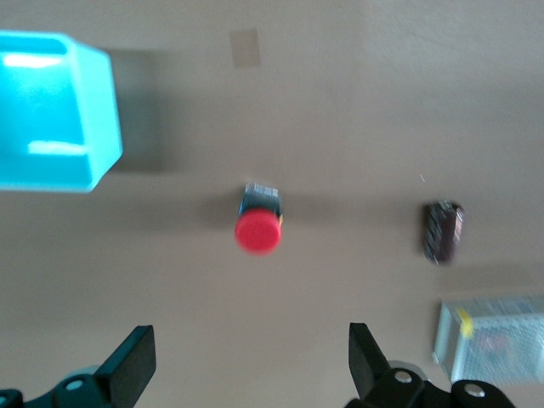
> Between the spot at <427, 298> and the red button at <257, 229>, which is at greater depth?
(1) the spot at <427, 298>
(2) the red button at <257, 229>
1
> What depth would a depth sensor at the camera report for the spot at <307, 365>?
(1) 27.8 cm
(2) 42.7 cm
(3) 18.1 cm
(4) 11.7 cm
2
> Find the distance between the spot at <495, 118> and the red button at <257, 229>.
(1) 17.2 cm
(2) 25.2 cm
2
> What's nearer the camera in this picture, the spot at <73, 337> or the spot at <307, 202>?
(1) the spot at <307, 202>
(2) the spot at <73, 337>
1
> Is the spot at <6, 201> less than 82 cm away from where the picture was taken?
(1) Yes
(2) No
1
